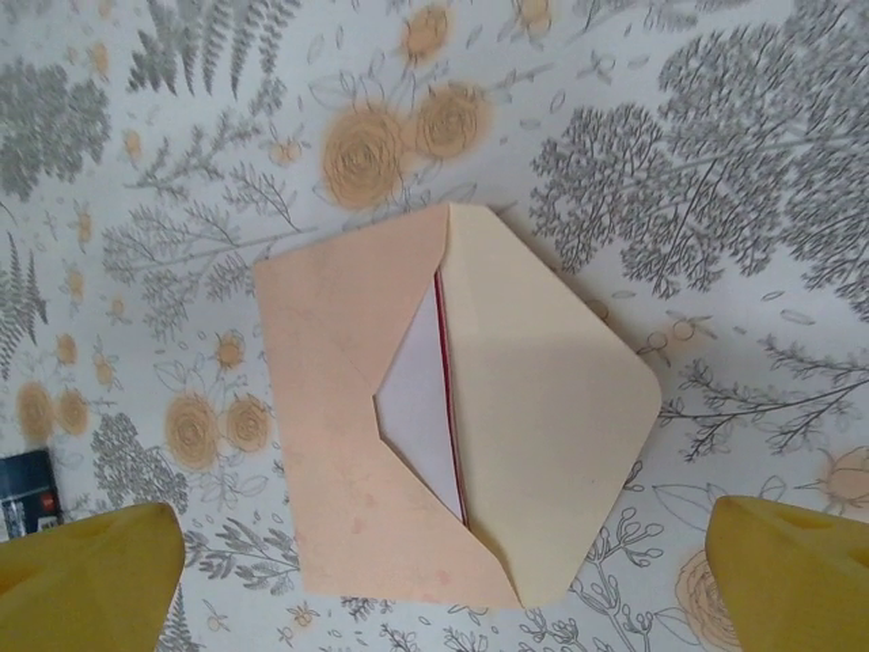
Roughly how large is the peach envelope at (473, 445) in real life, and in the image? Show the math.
Actual size ~ 16.2 cm
Edge pixels: (435, 207), (500, 606)
Size in pixels = sqrt((500 - 435)**2 + (606 - 207)**2) = 404 px
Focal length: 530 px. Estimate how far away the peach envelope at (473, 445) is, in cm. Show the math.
Distance = focal length * actual size / size in pixels = 530 * 16.2 / 404 = 21.3 cm
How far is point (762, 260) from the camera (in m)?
0.169
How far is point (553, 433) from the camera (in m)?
0.200
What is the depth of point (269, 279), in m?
0.255
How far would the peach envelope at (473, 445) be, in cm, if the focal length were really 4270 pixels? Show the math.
Distance = focal length * actual size / size in pixels = 4270 * 16.2 / 404 = 171.2 cm
